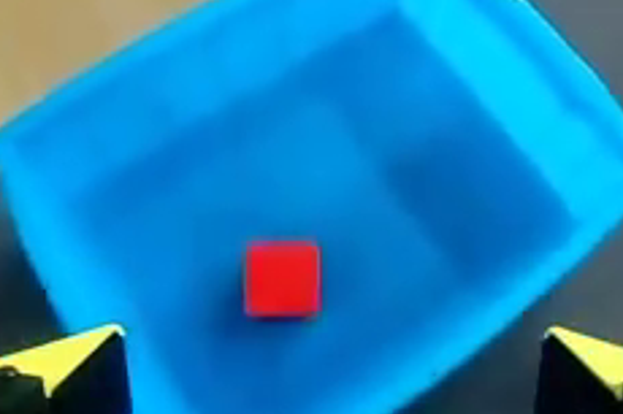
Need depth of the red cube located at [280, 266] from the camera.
The photo places the red cube located at [280, 266] at a depth of 223 millimeters.
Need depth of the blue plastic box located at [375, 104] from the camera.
The photo places the blue plastic box located at [375, 104] at a depth of 289 millimeters.
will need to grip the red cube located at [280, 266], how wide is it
Edge to edge, the red cube located at [280, 266] spans 29 millimeters.
